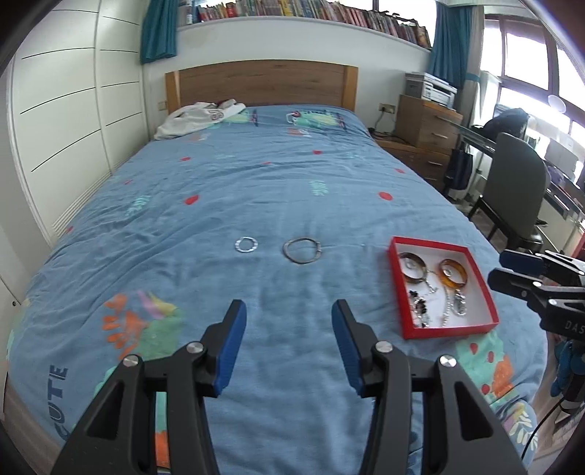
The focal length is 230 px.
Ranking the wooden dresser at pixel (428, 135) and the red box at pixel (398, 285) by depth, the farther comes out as the wooden dresser.
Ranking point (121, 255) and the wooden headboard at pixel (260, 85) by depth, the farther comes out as the wooden headboard at pixel (260, 85).
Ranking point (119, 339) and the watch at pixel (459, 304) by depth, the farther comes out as the watch at pixel (459, 304).
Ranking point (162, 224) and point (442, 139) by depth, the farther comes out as point (442, 139).
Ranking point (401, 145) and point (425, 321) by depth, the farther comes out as point (401, 145).
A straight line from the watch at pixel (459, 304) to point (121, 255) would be 70.1 cm long.
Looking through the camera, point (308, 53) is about 129.0 cm away.
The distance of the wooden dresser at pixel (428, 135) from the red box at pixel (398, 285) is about 174.9 cm.
